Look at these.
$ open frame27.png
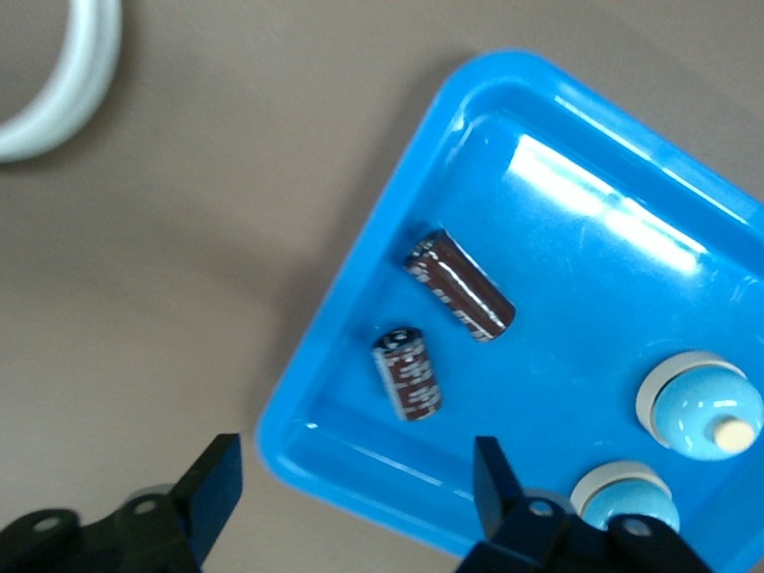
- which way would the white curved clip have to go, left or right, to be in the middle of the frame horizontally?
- Right
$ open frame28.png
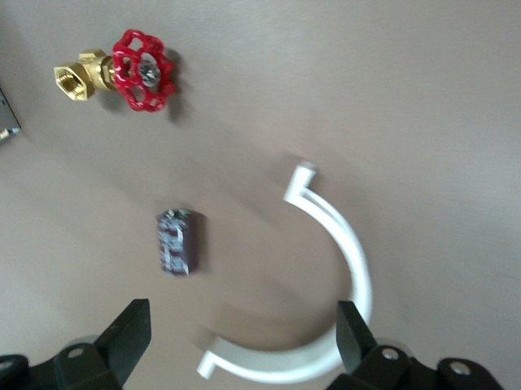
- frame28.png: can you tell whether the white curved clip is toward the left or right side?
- Right
